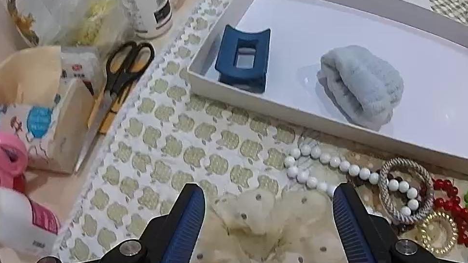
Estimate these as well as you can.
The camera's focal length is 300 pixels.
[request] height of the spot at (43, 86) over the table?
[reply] 5.9 cm
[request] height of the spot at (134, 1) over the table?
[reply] 5.6 cm
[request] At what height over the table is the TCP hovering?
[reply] 10.6 cm
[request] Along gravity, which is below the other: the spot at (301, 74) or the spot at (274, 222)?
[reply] the spot at (301, 74)
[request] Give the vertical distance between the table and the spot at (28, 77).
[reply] 6.8 cm
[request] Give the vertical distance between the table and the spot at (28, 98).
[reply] 5.2 cm
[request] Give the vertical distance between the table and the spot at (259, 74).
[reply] 2.7 cm
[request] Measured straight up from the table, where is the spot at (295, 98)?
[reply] 0.0 cm
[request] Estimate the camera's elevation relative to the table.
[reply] 23.5 cm
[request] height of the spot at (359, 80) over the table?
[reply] 4.0 cm
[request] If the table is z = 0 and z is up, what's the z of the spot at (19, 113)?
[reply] 4.8 cm
